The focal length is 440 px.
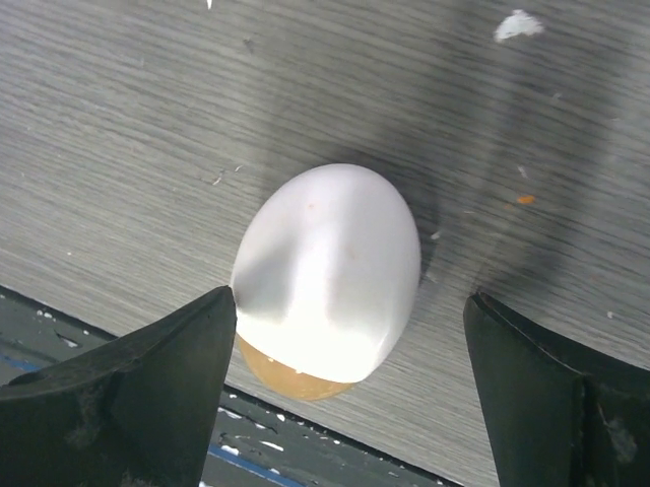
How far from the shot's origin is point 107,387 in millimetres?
76

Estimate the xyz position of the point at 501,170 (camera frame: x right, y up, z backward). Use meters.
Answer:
(0.050, 0.021, -0.121)

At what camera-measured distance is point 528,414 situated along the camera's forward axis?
0.09 meters

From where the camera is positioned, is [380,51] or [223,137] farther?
[223,137]

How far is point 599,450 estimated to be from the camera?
0.07 m

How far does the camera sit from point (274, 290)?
5.35 inches

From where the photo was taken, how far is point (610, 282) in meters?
0.13

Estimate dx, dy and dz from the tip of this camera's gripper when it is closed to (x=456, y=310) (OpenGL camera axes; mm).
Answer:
(39, -4, -3)

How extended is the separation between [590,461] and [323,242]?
0.08m

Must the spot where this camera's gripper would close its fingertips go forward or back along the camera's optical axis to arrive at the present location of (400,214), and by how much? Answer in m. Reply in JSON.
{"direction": "back", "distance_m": 0.024}

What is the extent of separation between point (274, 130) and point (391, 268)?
5.7cm

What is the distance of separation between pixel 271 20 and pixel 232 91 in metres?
0.03

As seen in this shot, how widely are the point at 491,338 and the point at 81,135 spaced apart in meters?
0.16

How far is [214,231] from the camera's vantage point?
0.563ft

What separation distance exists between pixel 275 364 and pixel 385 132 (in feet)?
0.29

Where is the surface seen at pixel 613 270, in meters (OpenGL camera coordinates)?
(0.086, -0.008, -0.124)

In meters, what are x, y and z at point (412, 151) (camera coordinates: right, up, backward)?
(0.026, 0.027, -0.127)

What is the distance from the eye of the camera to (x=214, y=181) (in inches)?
6.22

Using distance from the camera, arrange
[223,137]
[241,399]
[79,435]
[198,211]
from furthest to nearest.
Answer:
[241,399] → [198,211] → [223,137] → [79,435]

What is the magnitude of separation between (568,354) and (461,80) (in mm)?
72

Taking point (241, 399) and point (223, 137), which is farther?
point (241, 399)

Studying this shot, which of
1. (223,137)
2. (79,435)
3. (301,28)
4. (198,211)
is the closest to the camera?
(79,435)

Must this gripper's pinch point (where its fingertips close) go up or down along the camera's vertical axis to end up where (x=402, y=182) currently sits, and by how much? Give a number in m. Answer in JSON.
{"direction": "up", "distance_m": 0.039}

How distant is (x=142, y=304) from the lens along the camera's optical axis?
21.2cm

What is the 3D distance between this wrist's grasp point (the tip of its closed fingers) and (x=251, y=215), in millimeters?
47

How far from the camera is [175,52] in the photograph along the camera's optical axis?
13.7 centimetres

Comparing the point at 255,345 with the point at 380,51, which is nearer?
the point at 380,51
